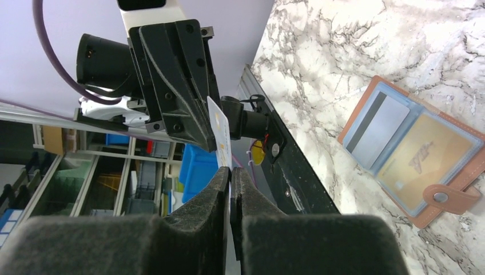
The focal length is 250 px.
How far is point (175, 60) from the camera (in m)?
0.21
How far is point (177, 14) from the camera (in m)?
0.23
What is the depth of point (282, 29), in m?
0.59
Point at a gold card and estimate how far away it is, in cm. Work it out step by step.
Pixel: (424, 161)
Endpoints: (393, 196), (448, 128)
Apparent span = sqrt((448 - 393)^2 + (196 - 128)^2) = 87 px
True span ≈ 8.7 cm
Distance = focal length * true span / apparent span = 250 * 8.7 / 87 = 25.0 cm
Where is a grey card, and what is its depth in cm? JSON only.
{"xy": [380, 129], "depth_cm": 29.2}
